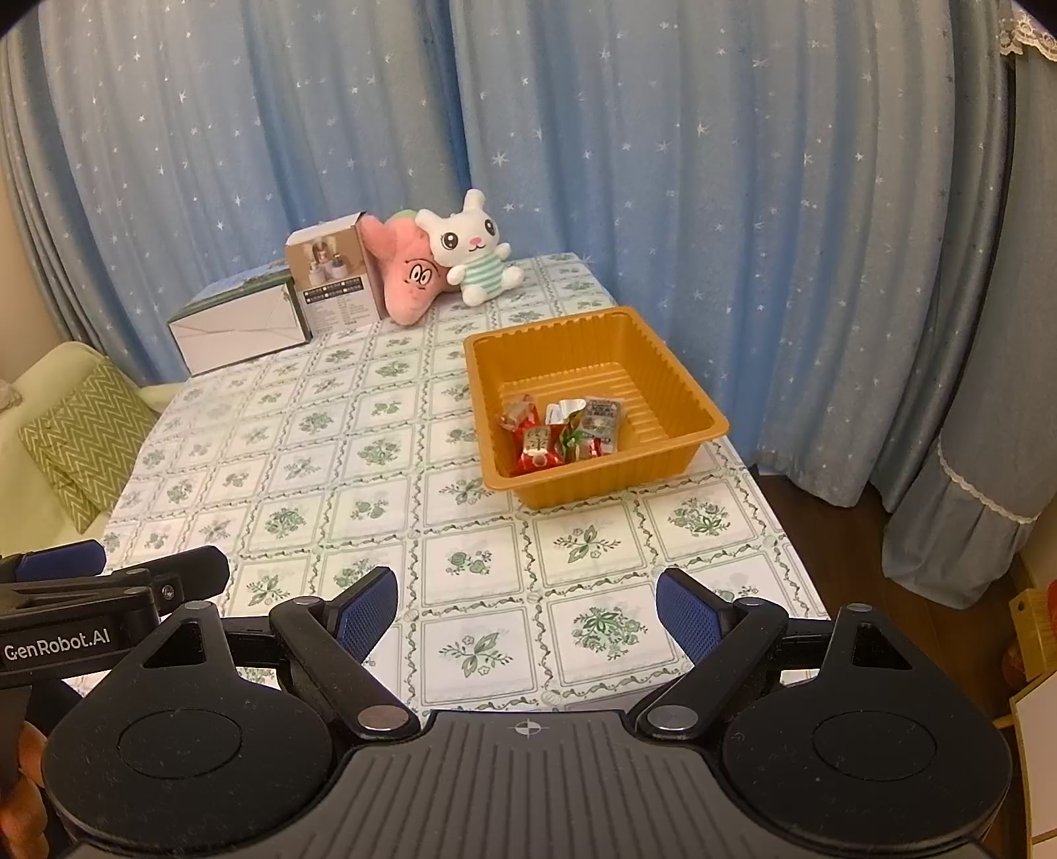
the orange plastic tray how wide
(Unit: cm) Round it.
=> 22
